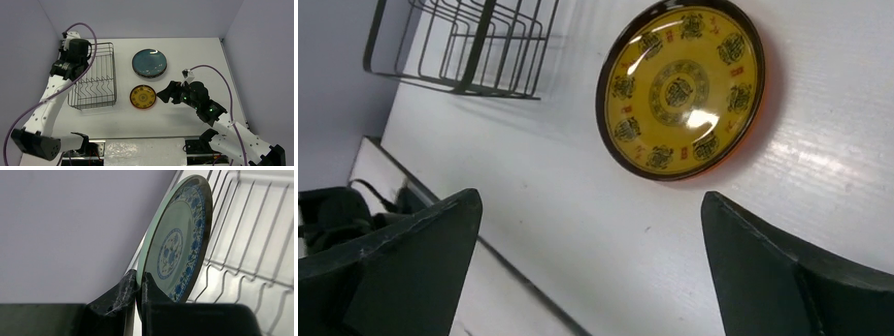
The yellow plate at (x=684, y=88) is how far from the camera, in centimeters? Use a full sentence. Answer: The depth of the yellow plate at (x=684, y=88) is 32.3 cm.
What's the horizontal offset of the yellow plate at (x=684, y=88) from the tool tip in this view, in centimeters? Use a full sentence. Answer: Seen from the wrist camera, the yellow plate at (x=684, y=88) is offset from the fingertips by 6.8 cm right.
